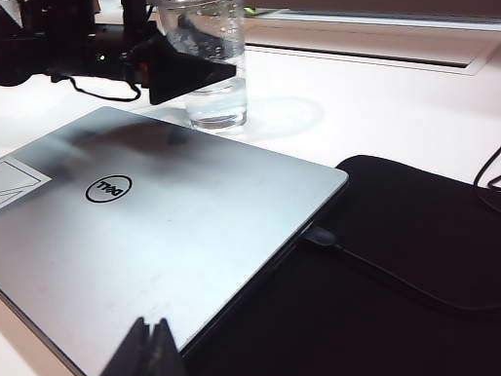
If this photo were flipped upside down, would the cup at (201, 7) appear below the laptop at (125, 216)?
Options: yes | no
yes
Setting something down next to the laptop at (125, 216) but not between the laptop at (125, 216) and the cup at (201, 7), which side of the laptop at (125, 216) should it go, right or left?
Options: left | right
left
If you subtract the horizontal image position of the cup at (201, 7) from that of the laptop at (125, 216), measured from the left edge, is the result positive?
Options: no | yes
no
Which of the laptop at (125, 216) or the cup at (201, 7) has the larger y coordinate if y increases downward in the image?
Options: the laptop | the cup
the laptop
